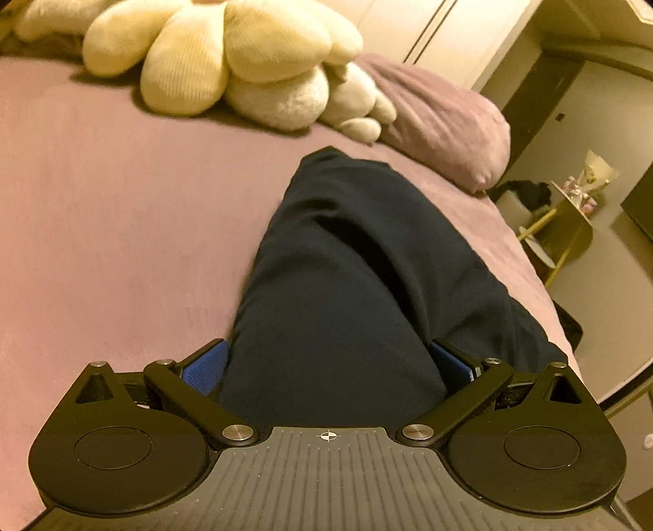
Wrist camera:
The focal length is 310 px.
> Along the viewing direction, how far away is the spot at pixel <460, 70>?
~152.5 cm.
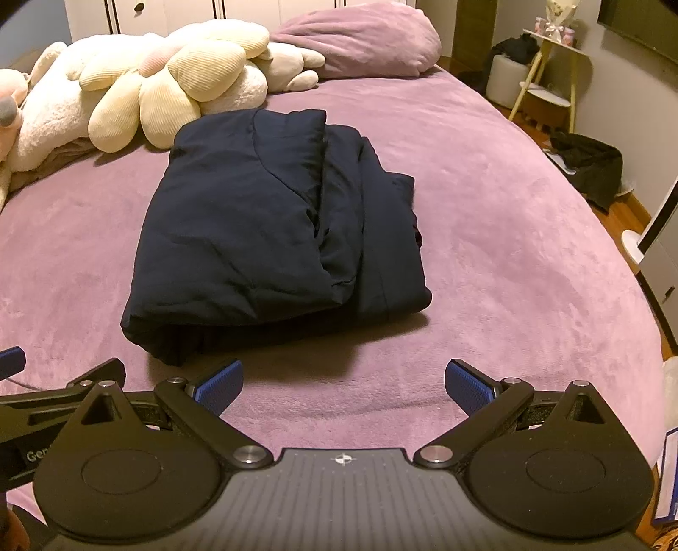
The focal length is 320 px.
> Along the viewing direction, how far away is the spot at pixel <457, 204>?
~39.9 cm.
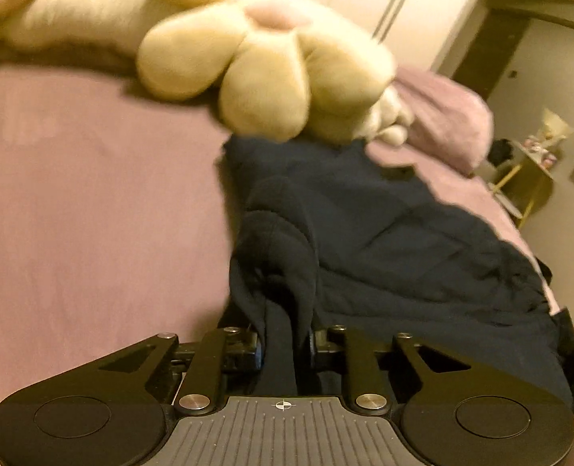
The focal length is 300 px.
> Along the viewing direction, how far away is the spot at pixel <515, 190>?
~189.8 cm.
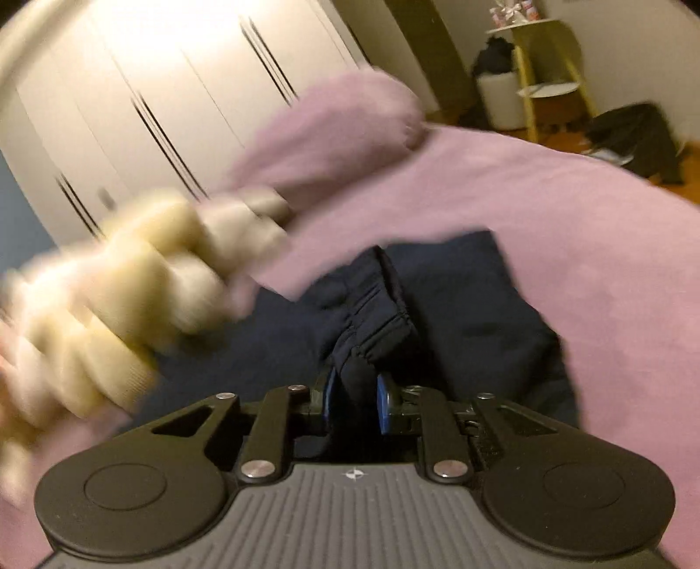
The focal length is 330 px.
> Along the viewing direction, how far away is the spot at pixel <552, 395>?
~14.7 cm.
